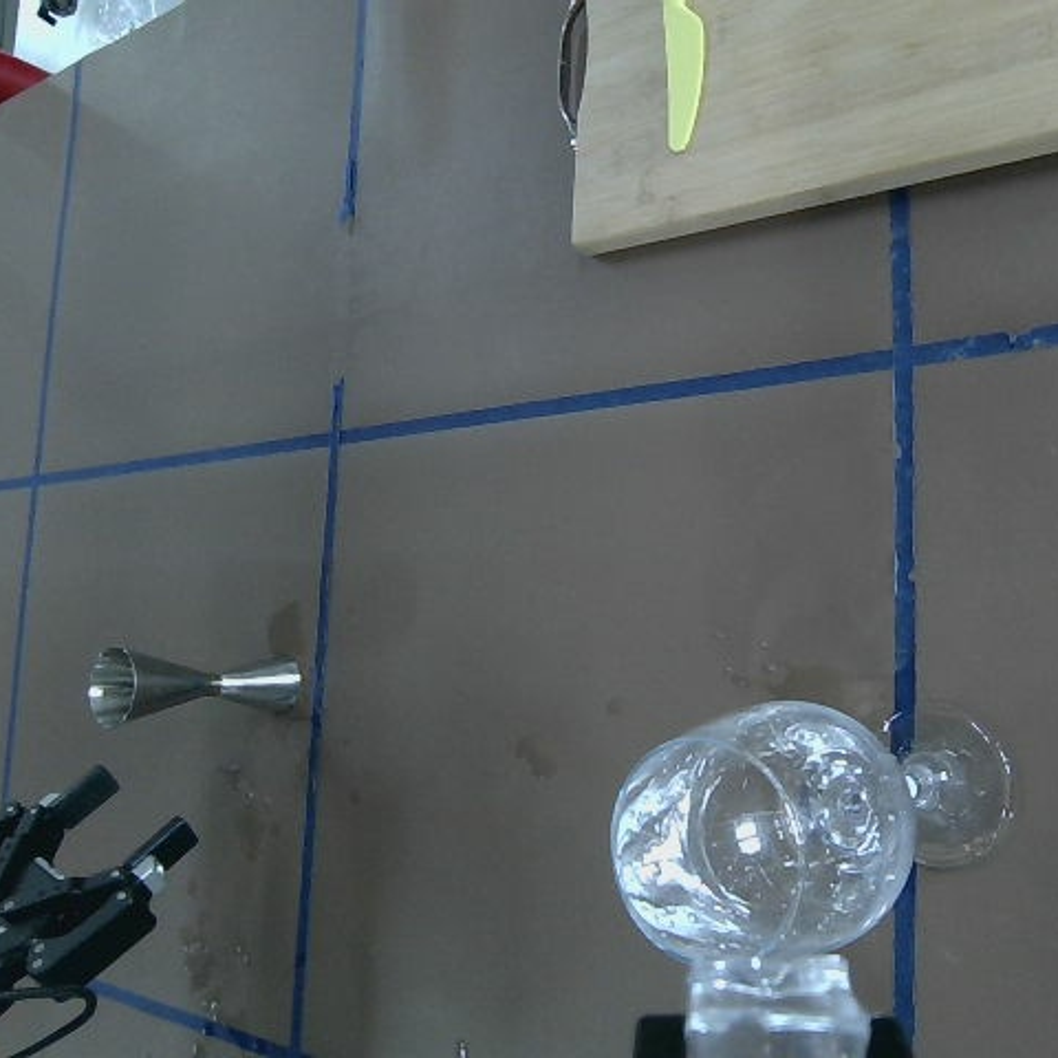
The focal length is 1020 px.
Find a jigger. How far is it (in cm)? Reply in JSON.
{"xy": [135, 684], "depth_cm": 58.7}
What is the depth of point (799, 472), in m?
0.499
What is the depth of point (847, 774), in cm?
30.0
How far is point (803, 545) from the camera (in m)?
0.493
